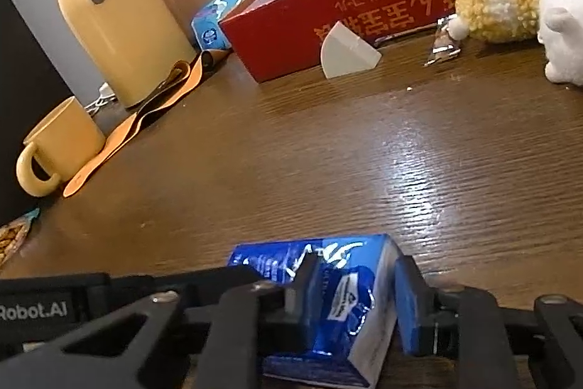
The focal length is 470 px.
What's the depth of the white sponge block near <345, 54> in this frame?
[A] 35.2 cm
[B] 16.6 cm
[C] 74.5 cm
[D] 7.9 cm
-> A
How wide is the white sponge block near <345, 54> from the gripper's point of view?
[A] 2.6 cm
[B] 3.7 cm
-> B
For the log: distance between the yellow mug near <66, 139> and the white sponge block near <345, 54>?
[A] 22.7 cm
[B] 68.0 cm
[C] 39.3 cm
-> C
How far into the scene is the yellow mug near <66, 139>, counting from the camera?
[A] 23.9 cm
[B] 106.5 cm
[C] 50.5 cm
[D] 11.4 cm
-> C
